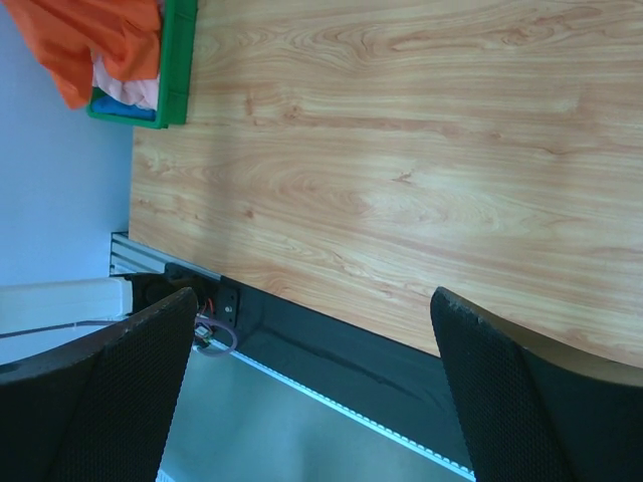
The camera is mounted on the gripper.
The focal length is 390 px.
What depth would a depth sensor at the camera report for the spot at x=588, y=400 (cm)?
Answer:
6.3cm or so.
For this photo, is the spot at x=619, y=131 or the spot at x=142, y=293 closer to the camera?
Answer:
Going with the spot at x=619, y=131.
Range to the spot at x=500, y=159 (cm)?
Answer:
Close to 41.0cm.
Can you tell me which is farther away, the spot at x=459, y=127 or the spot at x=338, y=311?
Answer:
The spot at x=338, y=311, by depth.
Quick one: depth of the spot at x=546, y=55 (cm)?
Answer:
Its depth is about 37.9cm.
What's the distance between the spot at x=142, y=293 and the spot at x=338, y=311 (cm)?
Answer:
That's roughly 28.9cm.
